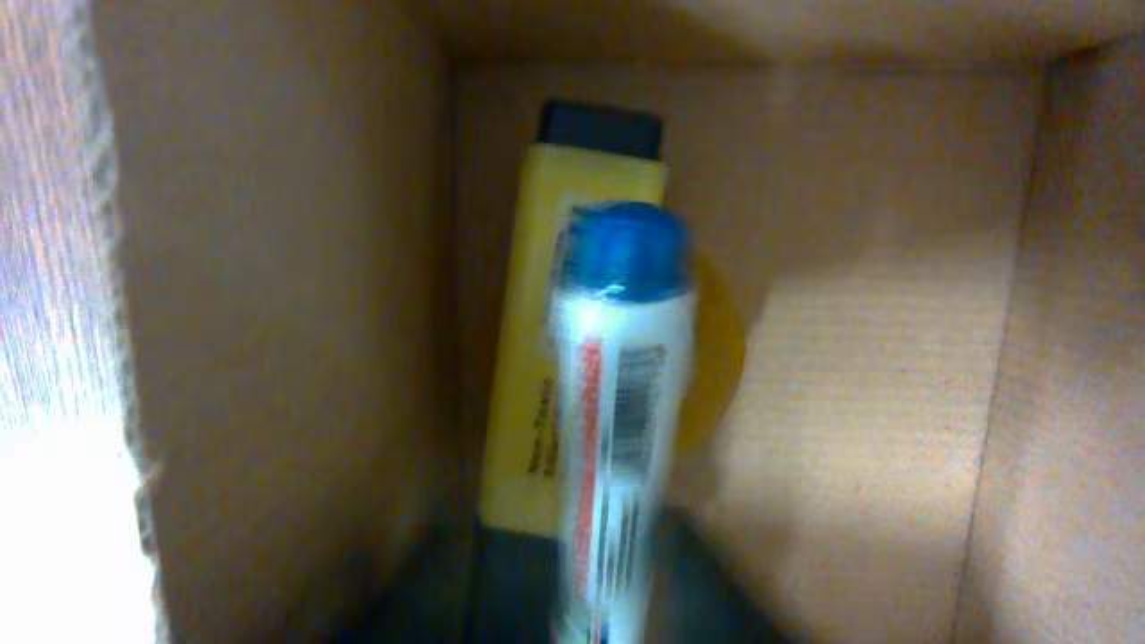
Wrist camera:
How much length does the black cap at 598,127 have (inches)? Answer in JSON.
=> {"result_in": 0.8}
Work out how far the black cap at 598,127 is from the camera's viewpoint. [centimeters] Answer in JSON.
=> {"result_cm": 10.1}
